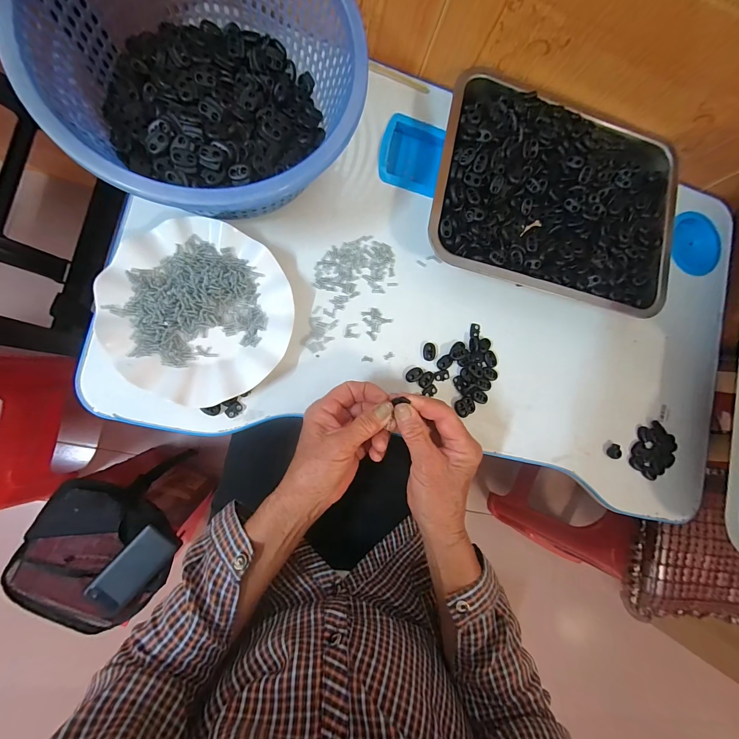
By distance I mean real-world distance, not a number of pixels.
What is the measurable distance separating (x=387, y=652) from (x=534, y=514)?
0.798 metres

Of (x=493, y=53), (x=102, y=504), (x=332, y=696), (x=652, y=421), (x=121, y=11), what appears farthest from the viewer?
(x=102, y=504)

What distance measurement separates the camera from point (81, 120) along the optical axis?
295 millimetres

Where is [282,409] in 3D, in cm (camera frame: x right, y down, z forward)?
(-9.7, 4.4, 37.2)

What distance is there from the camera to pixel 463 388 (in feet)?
1.334

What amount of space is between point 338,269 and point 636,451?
45.9 cm

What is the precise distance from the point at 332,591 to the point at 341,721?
116 millimetres

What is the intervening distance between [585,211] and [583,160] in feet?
0.195

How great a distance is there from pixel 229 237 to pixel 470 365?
305 millimetres

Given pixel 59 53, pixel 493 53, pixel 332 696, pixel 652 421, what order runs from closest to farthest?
1. pixel 332 696
2. pixel 59 53
3. pixel 493 53
4. pixel 652 421

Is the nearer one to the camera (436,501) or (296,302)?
(436,501)

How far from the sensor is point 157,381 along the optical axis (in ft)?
1.075

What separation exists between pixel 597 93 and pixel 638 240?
7.07 inches

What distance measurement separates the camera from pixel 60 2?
28.0 cm

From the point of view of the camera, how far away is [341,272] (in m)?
0.390

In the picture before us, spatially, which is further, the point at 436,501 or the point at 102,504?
the point at 102,504

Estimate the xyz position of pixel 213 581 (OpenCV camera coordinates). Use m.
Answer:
(-0.137, 0.186, 0.292)

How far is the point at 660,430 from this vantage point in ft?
1.516

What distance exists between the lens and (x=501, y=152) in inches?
15.23

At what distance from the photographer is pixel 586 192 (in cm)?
42.2

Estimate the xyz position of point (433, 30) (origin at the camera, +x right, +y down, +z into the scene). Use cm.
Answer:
(7.1, -37.5, 37.1)

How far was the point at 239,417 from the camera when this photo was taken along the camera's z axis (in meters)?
0.360

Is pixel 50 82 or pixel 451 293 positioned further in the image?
pixel 451 293
